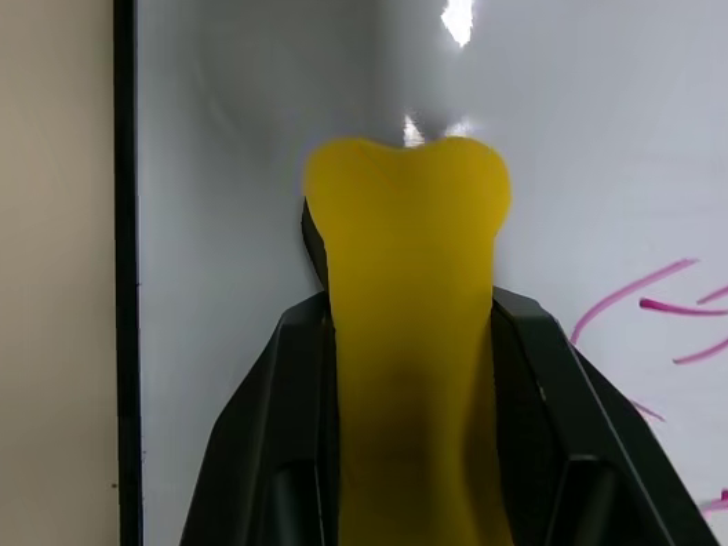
Prompt: What's the depth of the surface at (565, 54) in this frame? [inches]
Response: From where the picture was taken, the surface at (565, 54) is about 4.2 in away.

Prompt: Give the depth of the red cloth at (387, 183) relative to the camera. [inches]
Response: There isn't a red cloth in this view.

Prompt: Where in the image do you see the eraser, and how far from the camera (in inches)?
Response: (408, 345), 3.2 in

